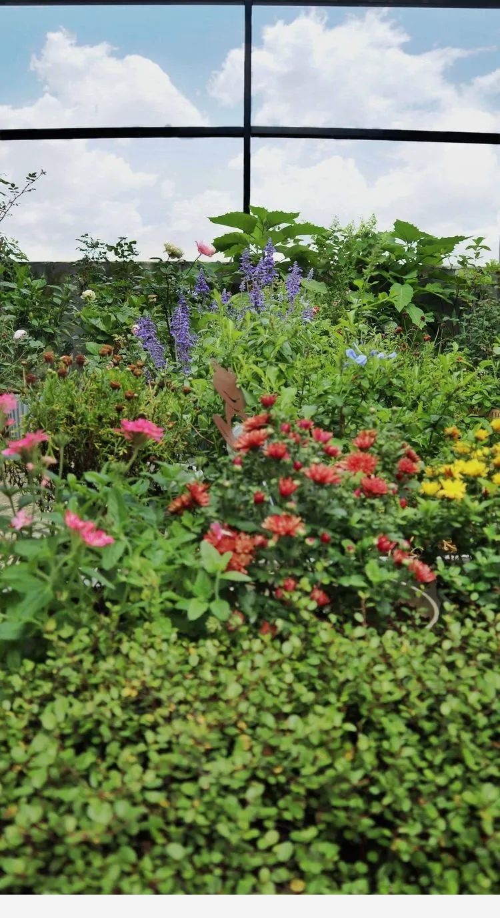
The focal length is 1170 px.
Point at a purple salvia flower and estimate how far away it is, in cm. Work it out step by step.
Location: (182, 333)
Edge pixels: (180, 294), (185, 371)
Apparent size = √((185 - 180)² + (371 - 294)²) = 77 px
Real size ≈ 15.2 cm
Depth = focal length · real size / apparent size = 1170 · 15.2 / 77 = 231.0 cm
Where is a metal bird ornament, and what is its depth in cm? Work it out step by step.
Location: (229, 401)
Edge pixels: (216, 361), (232, 445)
Apparent size = √((232 - 216)² + (445 - 361)²) = 86 px
Real size ≈ 12.8 cm
Depth = focal length · real size / apparent size = 1170 · 12.8 / 86 = 174.1 cm
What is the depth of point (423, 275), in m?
3.261
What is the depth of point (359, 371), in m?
1.924
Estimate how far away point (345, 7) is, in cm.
321.6
